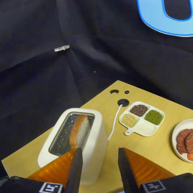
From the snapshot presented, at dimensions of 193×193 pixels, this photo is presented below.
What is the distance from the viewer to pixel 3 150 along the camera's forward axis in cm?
76.5

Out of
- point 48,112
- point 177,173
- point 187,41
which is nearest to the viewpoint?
point 177,173

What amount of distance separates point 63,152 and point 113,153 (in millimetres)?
201

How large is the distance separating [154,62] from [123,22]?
0.265 m

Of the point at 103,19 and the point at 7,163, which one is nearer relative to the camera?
the point at 7,163

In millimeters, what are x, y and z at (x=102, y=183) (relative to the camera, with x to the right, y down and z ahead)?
(16, 300, 320)

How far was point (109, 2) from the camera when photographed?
1.599ft

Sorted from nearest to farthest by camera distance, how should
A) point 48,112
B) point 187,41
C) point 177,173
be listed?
point 177,173 < point 187,41 < point 48,112

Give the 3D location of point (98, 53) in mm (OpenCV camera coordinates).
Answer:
(12, -316, 813)

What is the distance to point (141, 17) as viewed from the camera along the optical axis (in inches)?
17.62

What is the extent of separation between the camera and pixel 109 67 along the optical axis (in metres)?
0.833

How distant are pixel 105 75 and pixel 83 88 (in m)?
0.236

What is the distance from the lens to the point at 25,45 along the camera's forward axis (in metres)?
0.624

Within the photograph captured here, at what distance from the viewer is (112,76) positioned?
87.1 centimetres

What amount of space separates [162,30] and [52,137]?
1.893ft

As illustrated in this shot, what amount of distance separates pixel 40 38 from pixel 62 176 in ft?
2.665

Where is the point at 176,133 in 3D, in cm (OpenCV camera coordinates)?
(28.9, 15.5, 40.3)

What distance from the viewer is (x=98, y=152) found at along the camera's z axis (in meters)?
0.321

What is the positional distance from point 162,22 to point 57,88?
79.5cm

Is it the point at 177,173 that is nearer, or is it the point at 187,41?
the point at 177,173

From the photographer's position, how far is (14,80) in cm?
69.2

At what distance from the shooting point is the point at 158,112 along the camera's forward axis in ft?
1.657

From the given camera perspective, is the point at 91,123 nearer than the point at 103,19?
Yes
